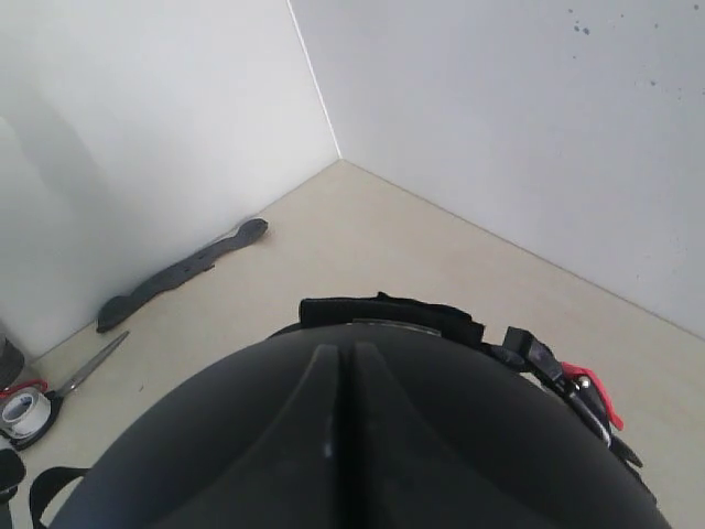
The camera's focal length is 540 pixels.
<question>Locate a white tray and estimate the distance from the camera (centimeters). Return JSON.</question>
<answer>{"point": null, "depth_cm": null}</answer>
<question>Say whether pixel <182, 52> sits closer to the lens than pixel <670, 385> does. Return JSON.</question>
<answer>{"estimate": false}</answer>
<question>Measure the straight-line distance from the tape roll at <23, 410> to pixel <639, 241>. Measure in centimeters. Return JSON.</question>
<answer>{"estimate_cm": 72.7}</answer>
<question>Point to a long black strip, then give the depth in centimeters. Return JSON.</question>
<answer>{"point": [182, 276], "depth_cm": 83.3}</answer>
